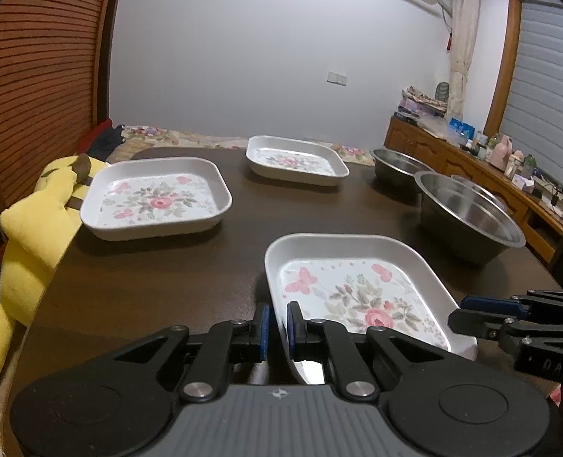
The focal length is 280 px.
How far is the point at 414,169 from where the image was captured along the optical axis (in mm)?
460

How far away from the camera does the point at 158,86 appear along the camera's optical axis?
5.858 ft

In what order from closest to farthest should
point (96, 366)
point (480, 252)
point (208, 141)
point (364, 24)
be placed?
point (96, 366), point (480, 252), point (208, 141), point (364, 24)

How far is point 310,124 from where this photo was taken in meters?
2.19

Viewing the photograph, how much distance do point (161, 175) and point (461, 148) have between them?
193.9 cm

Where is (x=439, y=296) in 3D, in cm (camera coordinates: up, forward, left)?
(-5.1, 18.1, -12.2)

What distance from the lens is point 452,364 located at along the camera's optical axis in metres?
0.06

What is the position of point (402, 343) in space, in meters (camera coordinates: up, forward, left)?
(-0.039, 0.081, -0.041)

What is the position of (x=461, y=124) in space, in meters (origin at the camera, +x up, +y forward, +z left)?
(0.834, 1.696, -1.403)

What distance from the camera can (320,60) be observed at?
1.89 metres

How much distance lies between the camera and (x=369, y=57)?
189.3 cm

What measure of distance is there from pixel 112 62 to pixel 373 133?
2.32m

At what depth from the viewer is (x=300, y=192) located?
348 millimetres

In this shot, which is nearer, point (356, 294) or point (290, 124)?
point (356, 294)

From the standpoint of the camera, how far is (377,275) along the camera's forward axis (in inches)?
8.13

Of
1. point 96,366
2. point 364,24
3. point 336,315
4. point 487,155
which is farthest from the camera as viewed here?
point 364,24

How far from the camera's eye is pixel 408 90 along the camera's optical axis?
2.01 meters

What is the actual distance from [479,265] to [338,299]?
0.773ft

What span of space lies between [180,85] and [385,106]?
1.74m

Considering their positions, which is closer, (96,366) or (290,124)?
(96,366)

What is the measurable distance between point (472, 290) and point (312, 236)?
198 mm

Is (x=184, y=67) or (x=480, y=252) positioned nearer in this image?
(x=480, y=252)

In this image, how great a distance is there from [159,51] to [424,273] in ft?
7.42
